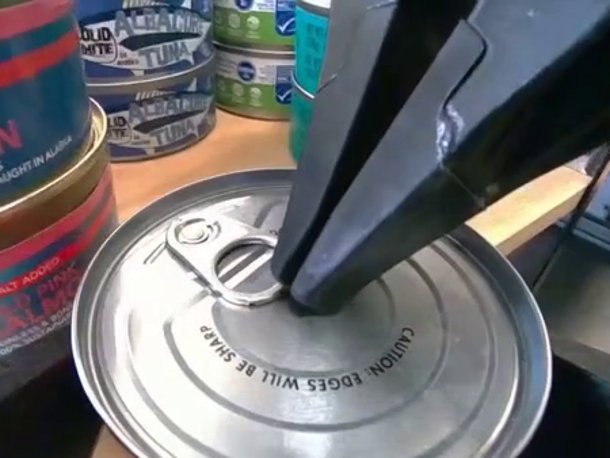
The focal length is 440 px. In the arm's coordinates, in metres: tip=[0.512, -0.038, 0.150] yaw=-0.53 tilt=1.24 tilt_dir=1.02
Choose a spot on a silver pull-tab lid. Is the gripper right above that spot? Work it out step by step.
Silver pull-tab lid: pixel (307, 354)
Going straight down, the gripper lands at: (295, 324)
Offset right in the image ~ -0.002 m
Offset up in the image ~ -0.022 m
Image right, in the arm's axes = (cos(yaw), sin(yaw)) = (cos(-0.53), sin(-0.53)) = (0.863, -0.506)
Image up, in the arm's axes = (-sin(yaw), cos(yaw)) = (0.506, 0.863)
Move = offset right * image right + offset up * image up = -0.002 * (0.863, -0.506) + (-0.022) * (0.506, 0.863) = (-0.013, -0.018) m
New position = tip + move = (0.512, -0.038) + (-0.013, -0.018) = (0.499, -0.056) m
Distance to move = sqrt((-0.013)**2 + (-0.018)**2) = 0.022 m
Lined up (within 0.02 m)? 0.022 >= 0.02, so no
